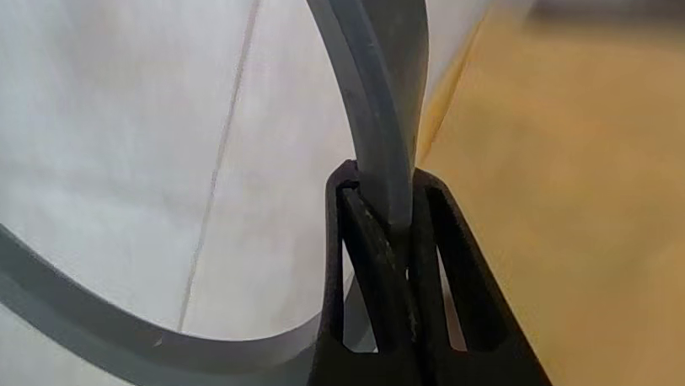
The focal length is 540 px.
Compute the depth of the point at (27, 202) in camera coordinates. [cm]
~42.6 centimetres
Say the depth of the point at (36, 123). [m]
~0.405 metres
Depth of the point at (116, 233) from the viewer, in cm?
~45.0 centimetres
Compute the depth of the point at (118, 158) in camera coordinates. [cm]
~42.8 centimetres
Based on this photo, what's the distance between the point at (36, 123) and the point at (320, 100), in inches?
~8.4 inches
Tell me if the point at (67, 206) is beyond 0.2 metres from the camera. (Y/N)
Y
